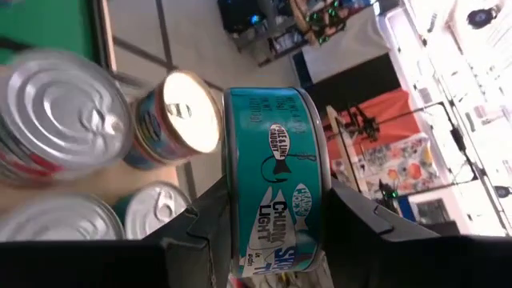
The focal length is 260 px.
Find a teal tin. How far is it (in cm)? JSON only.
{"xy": [276, 165], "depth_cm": 8.6}
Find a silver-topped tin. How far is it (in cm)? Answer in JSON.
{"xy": [65, 109], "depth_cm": 16.9}
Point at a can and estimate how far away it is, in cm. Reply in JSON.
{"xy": [146, 209], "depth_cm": 23.7}
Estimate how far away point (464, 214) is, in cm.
379.8
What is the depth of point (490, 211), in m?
3.648
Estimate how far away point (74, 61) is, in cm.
18.6
